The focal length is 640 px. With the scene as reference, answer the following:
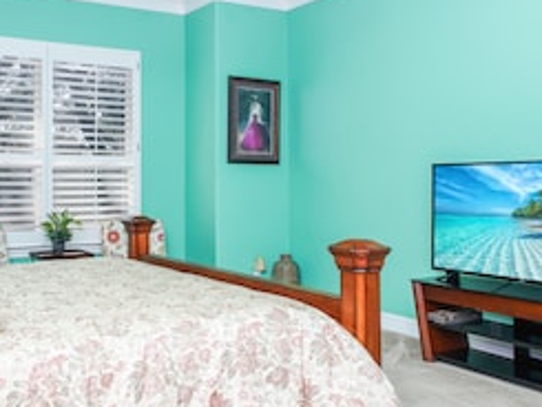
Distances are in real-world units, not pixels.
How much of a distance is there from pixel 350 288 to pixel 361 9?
3310mm

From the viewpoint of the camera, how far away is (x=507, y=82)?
4276mm

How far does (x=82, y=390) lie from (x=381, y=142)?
3639 mm

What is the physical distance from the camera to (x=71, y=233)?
4917 millimetres

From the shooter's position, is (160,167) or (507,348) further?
(160,167)

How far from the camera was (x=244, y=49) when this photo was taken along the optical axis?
5.50m

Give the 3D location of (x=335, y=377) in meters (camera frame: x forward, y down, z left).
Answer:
(2.28, 0.59, -0.20)

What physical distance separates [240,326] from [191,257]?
3583 mm

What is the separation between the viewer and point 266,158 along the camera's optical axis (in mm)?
5631

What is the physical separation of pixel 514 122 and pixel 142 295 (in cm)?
279

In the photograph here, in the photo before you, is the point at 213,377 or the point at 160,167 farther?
the point at 160,167

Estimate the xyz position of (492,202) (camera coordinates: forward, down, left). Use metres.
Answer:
(4.08, -0.02, -1.26)

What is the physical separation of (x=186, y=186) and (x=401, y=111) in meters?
1.97

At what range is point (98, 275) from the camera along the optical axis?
9.74 ft

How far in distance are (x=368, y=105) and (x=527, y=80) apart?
4.04ft

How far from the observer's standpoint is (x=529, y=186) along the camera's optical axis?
12.7 ft

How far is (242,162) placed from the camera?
5.50 metres

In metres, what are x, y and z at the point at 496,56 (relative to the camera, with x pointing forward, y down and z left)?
(4.33, -0.94, -1.38)

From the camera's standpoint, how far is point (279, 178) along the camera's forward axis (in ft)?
18.9

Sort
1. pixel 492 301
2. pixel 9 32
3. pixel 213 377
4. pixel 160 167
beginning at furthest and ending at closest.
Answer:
pixel 160 167 > pixel 9 32 > pixel 492 301 > pixel 213 377

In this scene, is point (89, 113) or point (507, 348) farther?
point (89, 113)

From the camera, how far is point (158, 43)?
219 inches

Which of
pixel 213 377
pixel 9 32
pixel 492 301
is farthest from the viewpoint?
pixel 9 32
